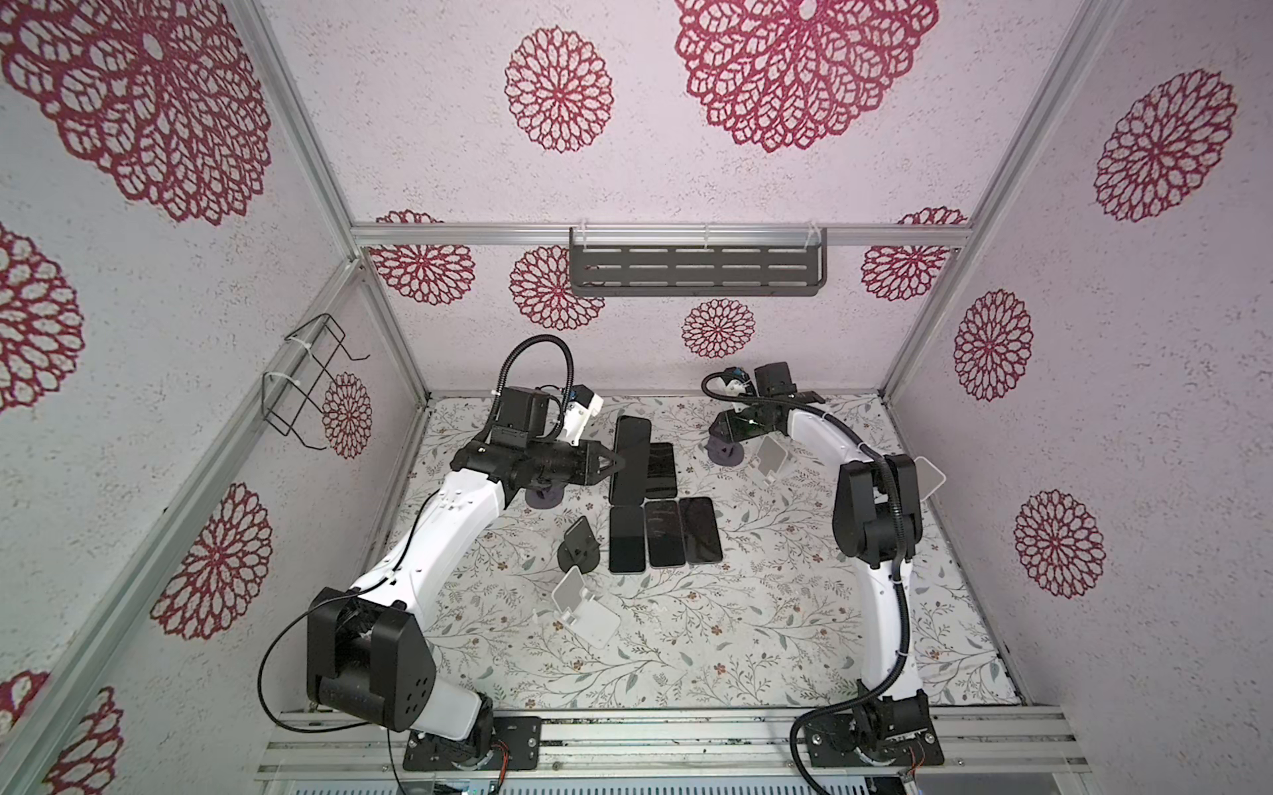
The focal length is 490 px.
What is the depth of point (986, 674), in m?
0.825
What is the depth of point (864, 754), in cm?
73.1
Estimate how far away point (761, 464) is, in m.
1.072
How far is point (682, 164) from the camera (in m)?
0.867
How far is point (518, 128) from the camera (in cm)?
82.3
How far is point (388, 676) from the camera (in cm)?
42.1
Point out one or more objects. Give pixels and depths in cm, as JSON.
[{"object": "phone on rear round stand", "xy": [699, 517], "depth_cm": 101.4}, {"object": "phone on white stand", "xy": [657, 458], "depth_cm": 110.3}, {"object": "phone on rear right stand", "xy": [662, 518], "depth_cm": 100.7}, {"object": "phone on dark stand", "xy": [626, 521], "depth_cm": 99.7}, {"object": "dark grey round stand", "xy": [581, 548], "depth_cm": 91.2}, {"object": "purple round phone stand", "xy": [543, 498], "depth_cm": 100.9}]
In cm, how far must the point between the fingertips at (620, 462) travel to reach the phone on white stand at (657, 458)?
31.4
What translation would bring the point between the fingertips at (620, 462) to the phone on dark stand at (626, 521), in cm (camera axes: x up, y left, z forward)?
-12.7, -0.7, 19.9
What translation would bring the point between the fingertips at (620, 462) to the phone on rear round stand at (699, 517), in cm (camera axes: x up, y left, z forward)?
-12.3, -15.5, 21.6
